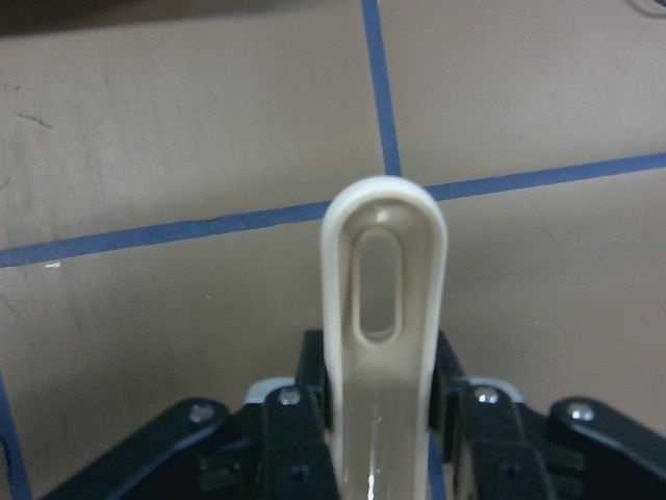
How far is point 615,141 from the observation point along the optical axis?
31.2 cm

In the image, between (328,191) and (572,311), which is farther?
(572,311)

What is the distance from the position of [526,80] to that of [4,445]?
0.368 m

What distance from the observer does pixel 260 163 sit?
0.903 ft

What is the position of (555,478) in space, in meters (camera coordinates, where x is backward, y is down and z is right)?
(-0.105, 0.051, 0.048)

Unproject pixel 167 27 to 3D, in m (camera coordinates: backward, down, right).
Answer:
(-0.264, -0.121, -0.094)

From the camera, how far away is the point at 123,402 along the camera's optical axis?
26.9cm

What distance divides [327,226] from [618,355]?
278mm

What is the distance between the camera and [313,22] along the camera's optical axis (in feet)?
0.910

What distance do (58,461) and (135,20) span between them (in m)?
0.246

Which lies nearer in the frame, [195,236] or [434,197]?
[195,236]

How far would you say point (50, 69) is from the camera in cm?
25.5

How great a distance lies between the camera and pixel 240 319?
0.278 metres

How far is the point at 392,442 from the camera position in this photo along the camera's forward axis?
0.160m

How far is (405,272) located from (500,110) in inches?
7.58

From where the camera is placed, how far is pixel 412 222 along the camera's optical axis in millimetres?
138

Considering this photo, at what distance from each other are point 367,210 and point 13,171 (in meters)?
0.218

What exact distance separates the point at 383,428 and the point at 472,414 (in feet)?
0.214

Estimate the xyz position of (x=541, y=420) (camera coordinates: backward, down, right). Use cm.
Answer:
(-11.0, 3.9, 4.7)

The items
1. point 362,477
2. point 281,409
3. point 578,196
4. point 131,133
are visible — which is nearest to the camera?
point 281,409

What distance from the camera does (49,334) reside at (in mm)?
261

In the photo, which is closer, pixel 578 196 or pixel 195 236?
pixel 195 236

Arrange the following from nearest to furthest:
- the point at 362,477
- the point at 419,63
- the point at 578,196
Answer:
1. the point at 362,477
2. the point at 419,63
3. the point at 578,196
